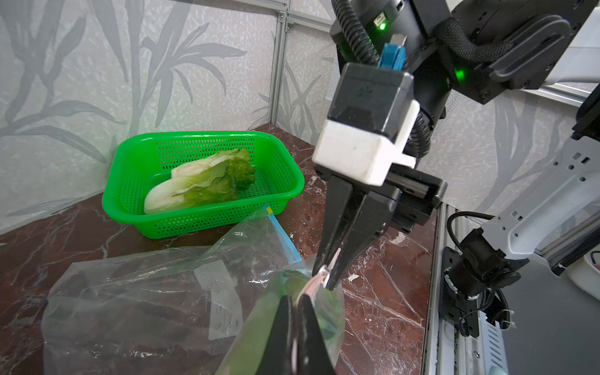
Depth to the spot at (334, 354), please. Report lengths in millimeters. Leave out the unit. 133
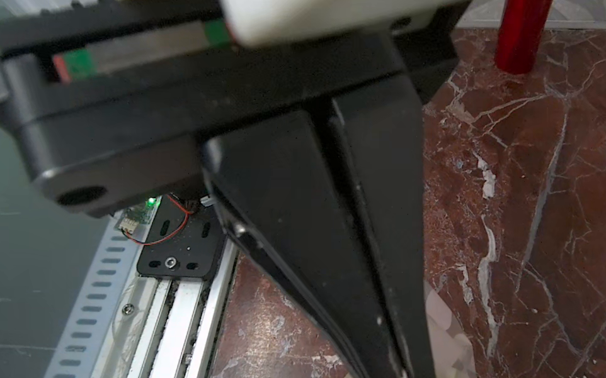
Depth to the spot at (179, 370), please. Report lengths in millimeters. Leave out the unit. 374
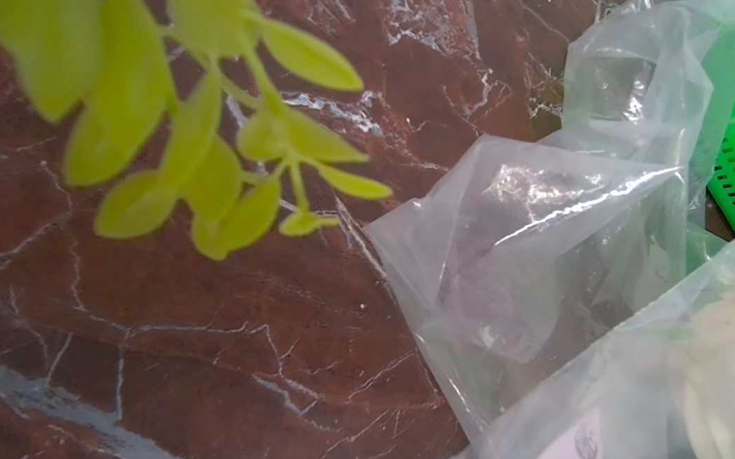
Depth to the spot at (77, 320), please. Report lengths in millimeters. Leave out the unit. 150
